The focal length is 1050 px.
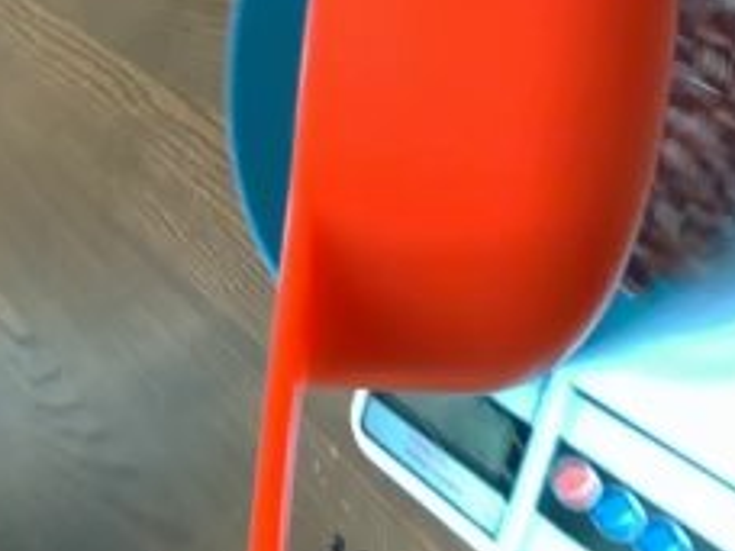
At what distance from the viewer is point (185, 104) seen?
47.9 centimetres

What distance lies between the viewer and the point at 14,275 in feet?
1.95

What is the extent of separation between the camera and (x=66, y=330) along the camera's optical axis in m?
0.54

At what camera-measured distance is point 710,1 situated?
232mm

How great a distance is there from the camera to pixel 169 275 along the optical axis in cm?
47.3

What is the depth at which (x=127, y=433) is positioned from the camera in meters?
0.49

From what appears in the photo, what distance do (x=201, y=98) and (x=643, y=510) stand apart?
28.3 centimetres

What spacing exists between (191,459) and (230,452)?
0.03 metres

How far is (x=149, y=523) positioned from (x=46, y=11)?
12.27 inches

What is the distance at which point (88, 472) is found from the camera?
508 millimetres

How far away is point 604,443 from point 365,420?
0.312 ft

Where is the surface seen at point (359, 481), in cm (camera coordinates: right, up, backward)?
(-0.4, -7.3, -37.2)

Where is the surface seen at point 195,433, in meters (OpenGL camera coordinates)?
(-0.075, -0.067, -0.445)

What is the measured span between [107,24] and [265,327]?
0.22 metres

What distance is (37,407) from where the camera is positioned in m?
0.56

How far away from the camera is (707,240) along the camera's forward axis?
0.24 metres

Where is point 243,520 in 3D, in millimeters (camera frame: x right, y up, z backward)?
(-50, -98, -417)
